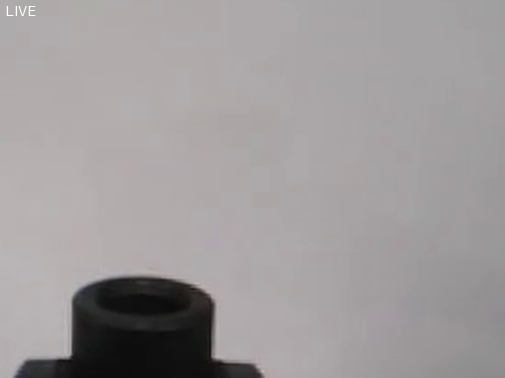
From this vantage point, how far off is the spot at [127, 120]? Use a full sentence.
The estimated depth of the spot at [127, 120] from the camera is 696 mm.
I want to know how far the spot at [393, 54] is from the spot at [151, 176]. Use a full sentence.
As the crow flies, the spot at [393, 54] to the spot at [151, 176] is 203 mm.
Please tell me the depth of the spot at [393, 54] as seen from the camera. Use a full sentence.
The distance between the lens and the spot at [393, 54] is 637 mm.
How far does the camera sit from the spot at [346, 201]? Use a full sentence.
The z-distance from the camera to the spot at [346, 201] is 669 mm.
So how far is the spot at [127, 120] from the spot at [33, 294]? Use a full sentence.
As the crow flies, the spot at [127, 120] to the spot at [33, 294] is 160 mm.
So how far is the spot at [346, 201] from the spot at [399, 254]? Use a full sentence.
The distance separating the spot at [346, 201] and the spot at [399, 254] is roughly 53 mm.
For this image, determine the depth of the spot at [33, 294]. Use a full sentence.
The camera sees the spot at [33, 294] at a depth of 713 mm.
